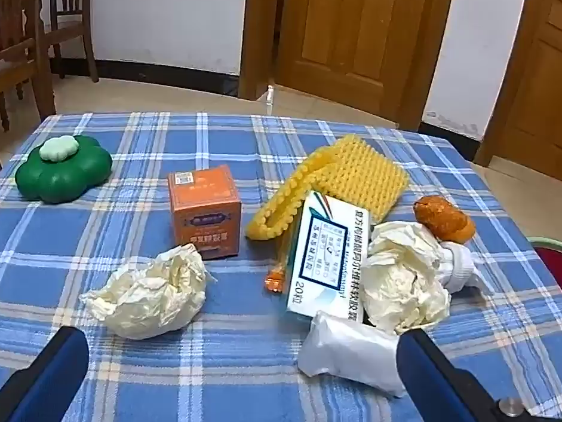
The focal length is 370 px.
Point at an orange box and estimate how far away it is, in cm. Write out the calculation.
Location: (204, 197)
Endpoints: (199, 170), (213, 258)
Span in the image = √((213 − 199)² + (258 − 170)²) = 89 px
True span ≈ 6.2 cm
Distance from the camera = focal length × true span / span in the image = 370 × 6.2 / 89 = 25.8 cm
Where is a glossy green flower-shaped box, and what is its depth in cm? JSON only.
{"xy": [48, 181], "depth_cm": 28.6}
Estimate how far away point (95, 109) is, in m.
1.79
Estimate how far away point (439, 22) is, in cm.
133.2
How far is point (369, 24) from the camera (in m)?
1.68
